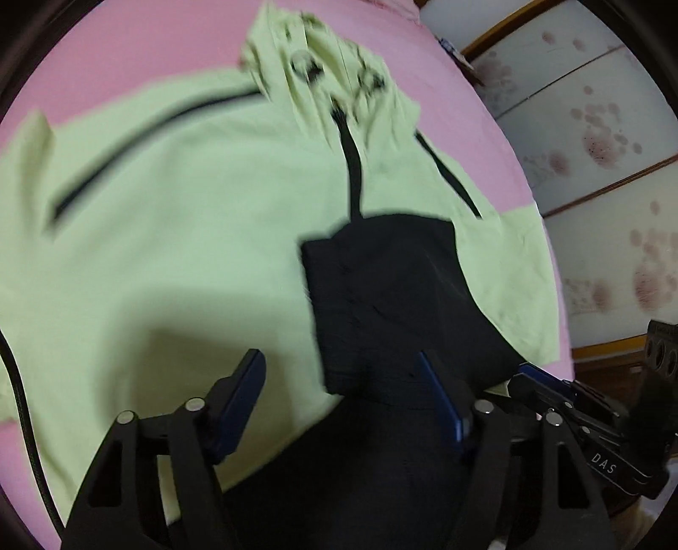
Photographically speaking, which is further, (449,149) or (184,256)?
(449,149)

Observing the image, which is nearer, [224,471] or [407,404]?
[224,471]

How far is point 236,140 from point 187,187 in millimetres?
50

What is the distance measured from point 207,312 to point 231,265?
0.096 ft

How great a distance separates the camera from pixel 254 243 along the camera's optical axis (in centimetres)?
14.6

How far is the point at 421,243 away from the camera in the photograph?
20.8 cm

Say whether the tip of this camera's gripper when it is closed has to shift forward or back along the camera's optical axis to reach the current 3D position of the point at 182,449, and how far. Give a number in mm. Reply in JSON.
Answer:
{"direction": "back", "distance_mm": 80}

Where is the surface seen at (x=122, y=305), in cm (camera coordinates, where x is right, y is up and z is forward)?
(-10.8, -1.0, 9.8)

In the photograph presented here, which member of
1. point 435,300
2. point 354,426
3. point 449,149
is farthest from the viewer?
point 449,149

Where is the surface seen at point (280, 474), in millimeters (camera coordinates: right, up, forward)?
(-32, -102, 113)

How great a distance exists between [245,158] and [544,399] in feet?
0.781

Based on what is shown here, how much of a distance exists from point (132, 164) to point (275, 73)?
5.75 inches

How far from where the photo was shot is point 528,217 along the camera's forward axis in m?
0.273

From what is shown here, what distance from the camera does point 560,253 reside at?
0.883 meters

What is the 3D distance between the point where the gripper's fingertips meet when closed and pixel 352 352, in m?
0.027

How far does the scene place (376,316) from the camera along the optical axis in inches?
6.70

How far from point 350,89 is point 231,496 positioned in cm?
33.7

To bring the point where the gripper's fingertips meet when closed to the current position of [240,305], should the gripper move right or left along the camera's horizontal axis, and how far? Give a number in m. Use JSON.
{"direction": "left", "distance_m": 0.052}

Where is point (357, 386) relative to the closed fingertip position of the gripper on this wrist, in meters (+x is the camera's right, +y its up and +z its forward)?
(0.012, -0.026, 0.020)

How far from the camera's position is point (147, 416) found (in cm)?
9.5

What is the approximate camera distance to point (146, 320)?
104 mm

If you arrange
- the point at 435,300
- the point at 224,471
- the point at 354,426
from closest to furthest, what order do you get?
the point at 224,471 → the point at 354,426 → the point at 435,300

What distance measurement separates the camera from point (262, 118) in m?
0.163

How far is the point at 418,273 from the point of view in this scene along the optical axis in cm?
19.4

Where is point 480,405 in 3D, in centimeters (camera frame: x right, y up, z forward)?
(4.6, -3.9, 7.0)

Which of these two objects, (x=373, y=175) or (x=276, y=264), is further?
(x=373, y=175)

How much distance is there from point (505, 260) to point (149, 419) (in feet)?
1.136
